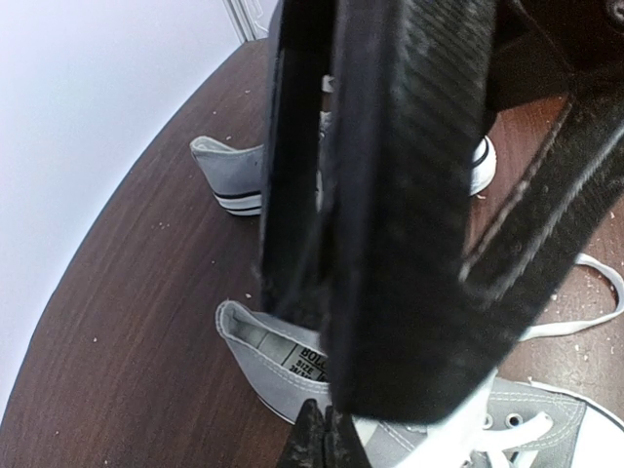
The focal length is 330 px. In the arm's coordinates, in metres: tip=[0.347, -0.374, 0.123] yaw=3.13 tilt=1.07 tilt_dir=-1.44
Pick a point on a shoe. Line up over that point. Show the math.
Shoe: pixel (521, 438)
Spot straight below the gripper: (369, 430)
Error right in the picture ~ 0.075 m
Error up in the picture ~ -0.017 m
Picture right, in the arm's axes = (cos(yaw), sin(yaw)) = (cos(3.13), sin(3.13)) = (-1.000, 0.012)
Picture up, in the arm's axes = (-sin(yaw), cos(yaw)) = (-0.012, -1.000)
Move = error right * picture right + error up * picture up = 0.075 * (-1.000, 0.012) + (-0.017) * (-0.012, -1.000) = (-0.075, 0.018) m
Target = tip + move = (0.347, -0.374) + (-0.075, 0.018) = (0.272, -0.356) m
Length of the move = sqrt((-0.075)**2 + 0.018**2) = 0.077 m
Already lined up (within 0.02 m)? 0.077 >= 0.02, so no
